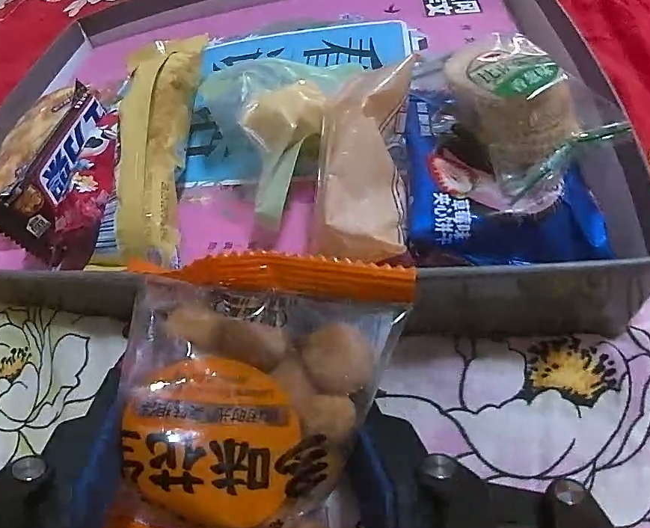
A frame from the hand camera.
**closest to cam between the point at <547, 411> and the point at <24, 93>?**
Closer: the point at <547, 411>

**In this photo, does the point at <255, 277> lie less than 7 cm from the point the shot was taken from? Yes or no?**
No.

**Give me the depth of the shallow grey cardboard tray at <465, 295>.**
Estimated at 10.7 cm.

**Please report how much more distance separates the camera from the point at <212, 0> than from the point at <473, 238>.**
My estimate is 15.0 cm.

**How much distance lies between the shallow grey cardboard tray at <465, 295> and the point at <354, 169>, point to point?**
Estimated: 4.4 cm.

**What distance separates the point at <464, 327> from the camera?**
Its depth is about 12.0 cm.

